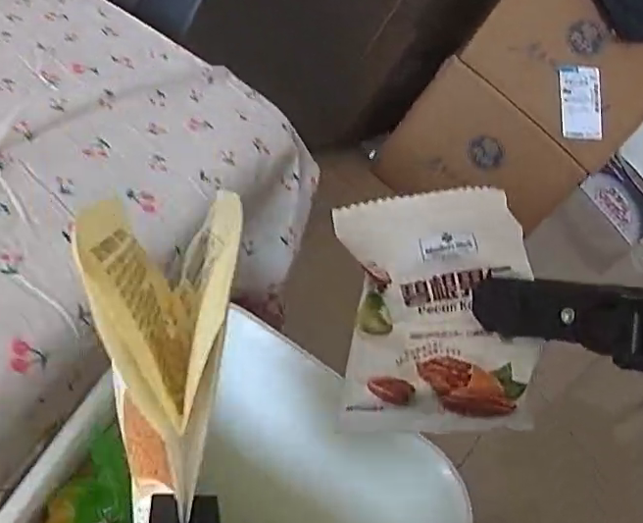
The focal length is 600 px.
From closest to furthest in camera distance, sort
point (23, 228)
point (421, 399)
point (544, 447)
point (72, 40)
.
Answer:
point (421, 399) < point (23, 228) < point (72, 40) < point (544, 447)

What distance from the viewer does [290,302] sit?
797 mm

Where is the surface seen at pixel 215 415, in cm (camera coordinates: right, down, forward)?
(-6.7, 9.8, 37.3)

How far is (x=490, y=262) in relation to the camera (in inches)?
8.33

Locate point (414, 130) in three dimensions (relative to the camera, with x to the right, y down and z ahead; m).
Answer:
(0.184, -0.252, 1.143)

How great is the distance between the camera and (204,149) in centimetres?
33.5

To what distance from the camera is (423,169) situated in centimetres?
116.6

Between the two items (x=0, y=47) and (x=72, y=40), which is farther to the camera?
(x=72, y=40)

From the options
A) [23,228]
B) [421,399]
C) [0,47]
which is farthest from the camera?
[0,47]

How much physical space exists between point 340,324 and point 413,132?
48.5cm

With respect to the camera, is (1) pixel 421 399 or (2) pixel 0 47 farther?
(2) pixel 0 47

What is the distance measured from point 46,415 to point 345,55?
75.3 cm

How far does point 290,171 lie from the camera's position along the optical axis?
410mm

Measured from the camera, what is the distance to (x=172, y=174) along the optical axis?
0.999 ft

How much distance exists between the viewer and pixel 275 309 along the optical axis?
1.732 feet

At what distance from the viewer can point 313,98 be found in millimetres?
892

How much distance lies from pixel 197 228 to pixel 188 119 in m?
0.091

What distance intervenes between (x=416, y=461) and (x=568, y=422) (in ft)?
2.716

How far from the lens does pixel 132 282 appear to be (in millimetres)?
103

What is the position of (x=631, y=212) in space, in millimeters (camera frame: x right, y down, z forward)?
(1259, -239, 2203)

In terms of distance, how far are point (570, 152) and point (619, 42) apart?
231mm

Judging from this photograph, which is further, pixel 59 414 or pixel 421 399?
pixel 59 414

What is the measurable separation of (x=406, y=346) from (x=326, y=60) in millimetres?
694
